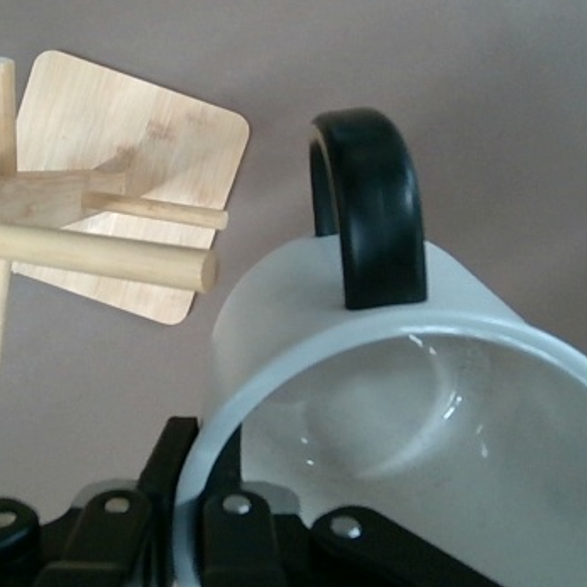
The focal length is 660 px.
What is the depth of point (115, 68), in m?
0.47
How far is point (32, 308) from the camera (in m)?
0.49
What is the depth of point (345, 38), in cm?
47.0
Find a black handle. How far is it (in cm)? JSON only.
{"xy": [366, 203], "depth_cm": 12.1}
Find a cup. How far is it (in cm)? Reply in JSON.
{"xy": [378, 381], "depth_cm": 20.5}
